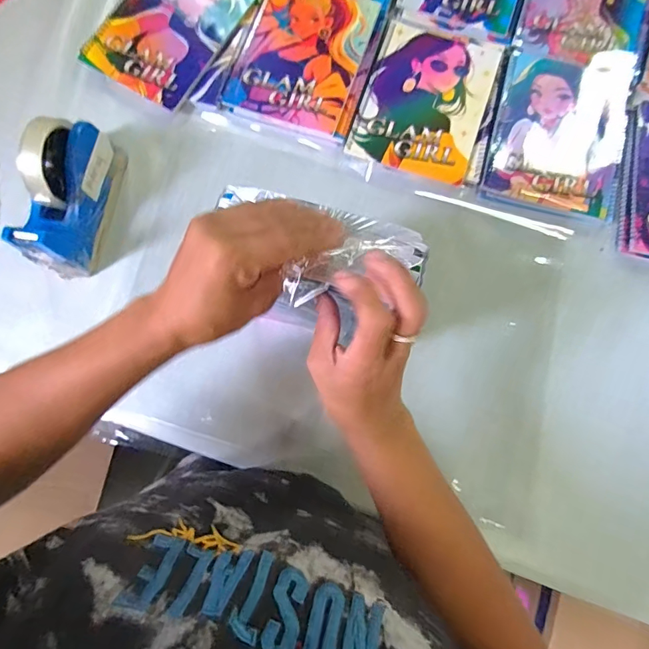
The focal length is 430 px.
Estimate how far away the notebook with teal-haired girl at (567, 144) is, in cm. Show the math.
Opposite edges: (612, 50), (580, 215)
Physical span ≈ 20.4 cm
Span in the image = √((612 − 580)² + (215 − 50)²) = 168 px
Distance = focal length × physical span ÷ span in the image = 430 × 20.4 ÷ 168 = 52.2 cm
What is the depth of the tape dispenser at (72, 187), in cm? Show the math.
Opposite edges: (83, 121), (40, 264)
Physical span ≈ 16.2 cm
Span in the image = √((83 − 40)² + (264 − 121)²) = 149 px
Distance = focal length × physical span ÷ span in the image = 430 × 16.2 ÷ 149 = 46.8 cm
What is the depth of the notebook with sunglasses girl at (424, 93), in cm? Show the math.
Opposite edges: (445, 34), (402, 171)
Physical span ≈ 17.8 cm
Span in the image = √((445 − 402)² + (171 − 34)²) = 144 px
Distance = focal length × physical span ÷ span in the image = 430 × 17.8 ÷ 144 = 53.2 cm
